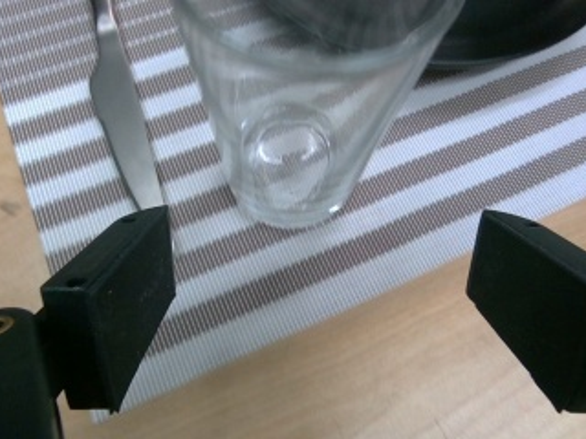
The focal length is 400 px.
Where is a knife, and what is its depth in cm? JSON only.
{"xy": [112, 83], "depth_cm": 19.1}
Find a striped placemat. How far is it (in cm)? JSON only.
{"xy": [515, 134], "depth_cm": 18.9}
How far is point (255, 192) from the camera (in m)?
0.140
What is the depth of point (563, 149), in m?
0.188
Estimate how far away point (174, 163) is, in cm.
18.2
